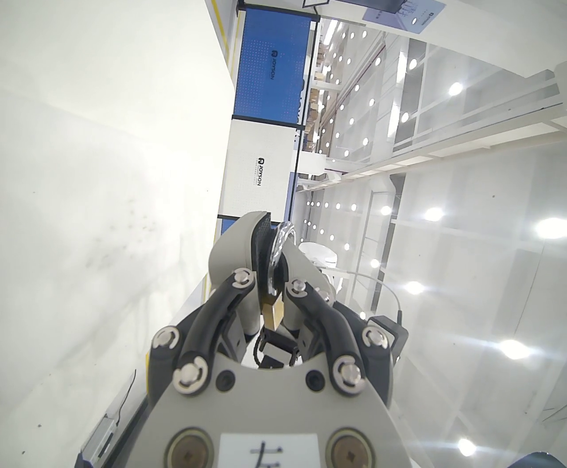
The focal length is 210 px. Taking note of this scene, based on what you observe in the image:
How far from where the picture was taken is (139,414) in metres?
1.676

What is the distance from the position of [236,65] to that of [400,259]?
358.49 inches

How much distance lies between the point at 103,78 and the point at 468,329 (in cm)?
946.1

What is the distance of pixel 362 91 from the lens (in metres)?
9.795

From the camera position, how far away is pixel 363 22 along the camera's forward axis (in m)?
2.637

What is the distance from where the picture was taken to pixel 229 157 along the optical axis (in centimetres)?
309.0

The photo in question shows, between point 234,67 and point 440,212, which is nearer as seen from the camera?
point 234,67

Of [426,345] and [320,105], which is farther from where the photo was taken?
[320,105]

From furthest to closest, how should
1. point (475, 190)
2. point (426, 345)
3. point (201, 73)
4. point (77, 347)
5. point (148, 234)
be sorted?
point (426, 345), point (475, 190), point (201, 73), point (148, 234), point (77, 347)

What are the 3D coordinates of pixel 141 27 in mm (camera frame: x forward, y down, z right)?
(197, -211, -136)

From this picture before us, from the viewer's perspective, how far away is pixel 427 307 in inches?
298.98

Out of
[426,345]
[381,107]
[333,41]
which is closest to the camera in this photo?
[426,345]

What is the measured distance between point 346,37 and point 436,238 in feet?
33.682

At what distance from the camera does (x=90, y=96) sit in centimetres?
16.0

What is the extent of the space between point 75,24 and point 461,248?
364.76 inches

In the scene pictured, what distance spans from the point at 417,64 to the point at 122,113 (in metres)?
11.053

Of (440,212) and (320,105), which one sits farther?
(320,105)

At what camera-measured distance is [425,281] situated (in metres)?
7.838

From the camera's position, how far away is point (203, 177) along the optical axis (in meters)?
0.489

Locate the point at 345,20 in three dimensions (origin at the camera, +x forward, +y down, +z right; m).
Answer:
(2.643, -2.875, 0.935)

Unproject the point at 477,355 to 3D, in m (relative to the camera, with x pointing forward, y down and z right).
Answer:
(6.073, 3.760, 6.284)

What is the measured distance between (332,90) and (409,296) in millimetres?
10210

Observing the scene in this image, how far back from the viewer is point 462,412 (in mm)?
6038
